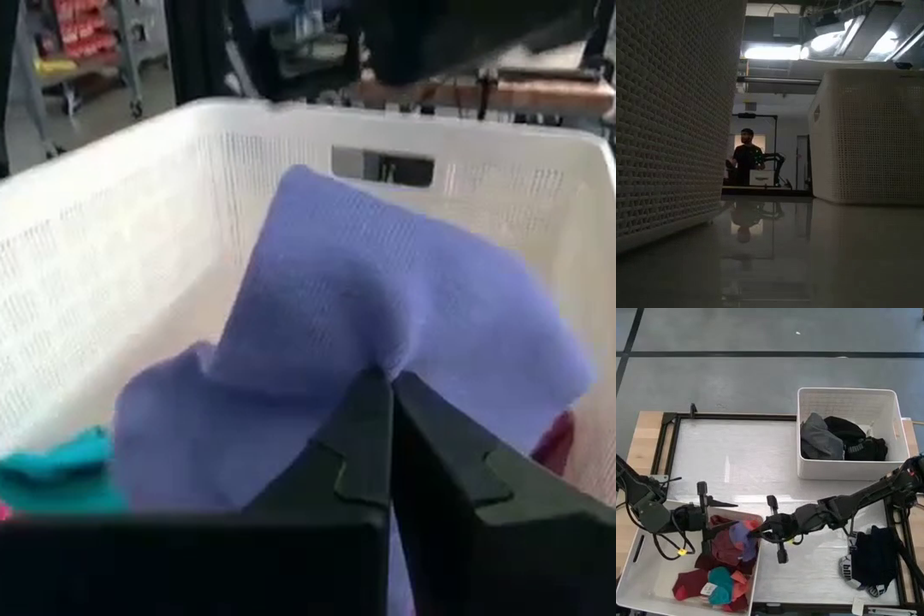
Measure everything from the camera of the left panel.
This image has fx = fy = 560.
The nearer to the camera, of the purple garment at (375,299) and the surface at (207,131), is the purple garment at (375,299).
The nearer to the camera, of the surface at (322,473) and the surface at (72,280), is the surface at (322,473).
The surface at (310,89) is farther from the camera than the surface at (539,379) by 47 millimeters.
In camera coordinates, the surface at (526,196) has a depth of 374 millimeters.
